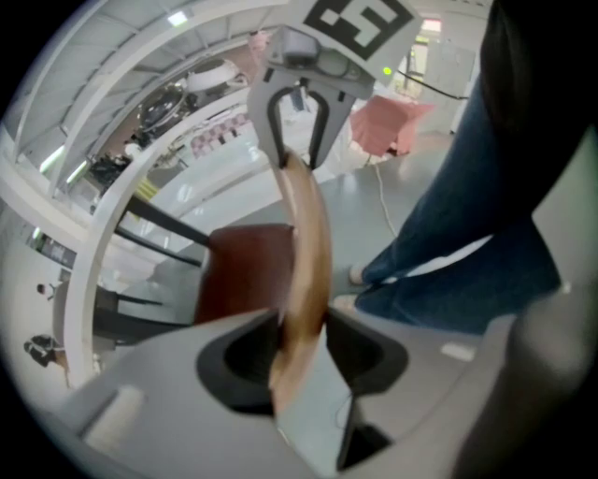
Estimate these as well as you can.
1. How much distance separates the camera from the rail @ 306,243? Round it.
Roughly 0.11 metres from the viewpoint.
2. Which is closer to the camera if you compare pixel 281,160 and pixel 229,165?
Should be pixel 281,160.
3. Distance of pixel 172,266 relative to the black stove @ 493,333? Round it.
I can't answer that: there isn't a black stove in the photo.
